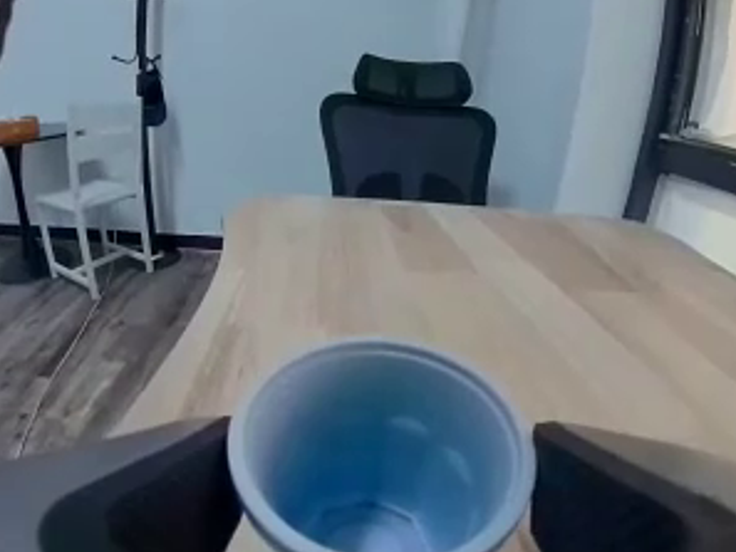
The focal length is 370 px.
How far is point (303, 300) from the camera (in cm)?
30.3
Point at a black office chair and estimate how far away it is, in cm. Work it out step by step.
Location: (405, 149)
Edges: (322, 123), (495, 135)
Size in the image = sqrt((495 - 322)^2 + (135 - 123)^2) = 173 px
Actual size: about 52.8 cm
Distance = focal length * actual size / size in the image = 370 * 52.8 / 173 = 112.9 cm
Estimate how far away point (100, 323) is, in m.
1.318
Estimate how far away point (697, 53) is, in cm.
79.3
